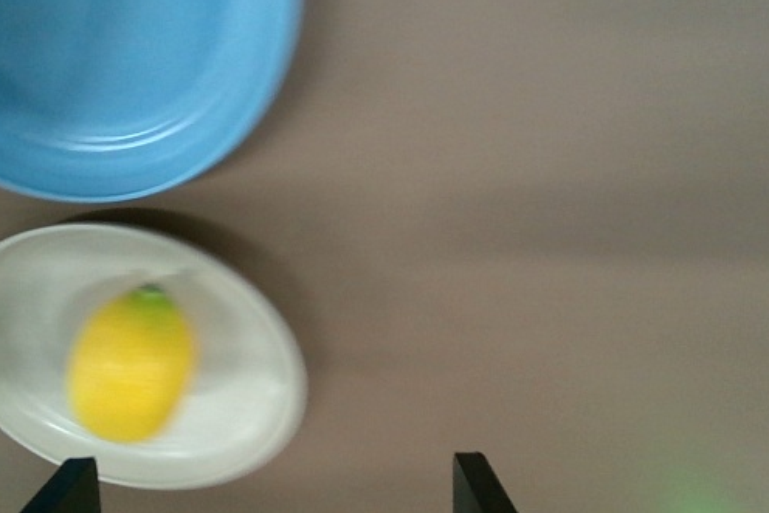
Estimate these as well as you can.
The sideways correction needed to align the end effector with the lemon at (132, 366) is 3.3 inches left.
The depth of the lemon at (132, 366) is 12.2 inches.
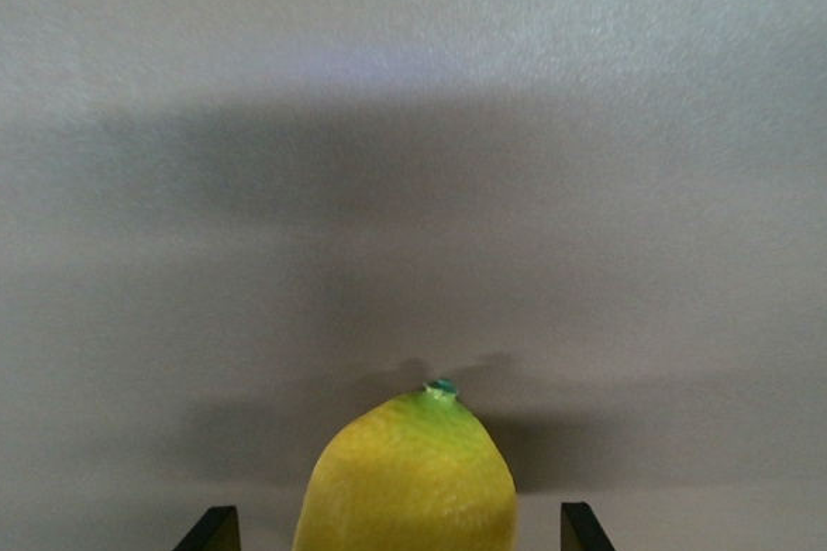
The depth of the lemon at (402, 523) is 5.2 inches.
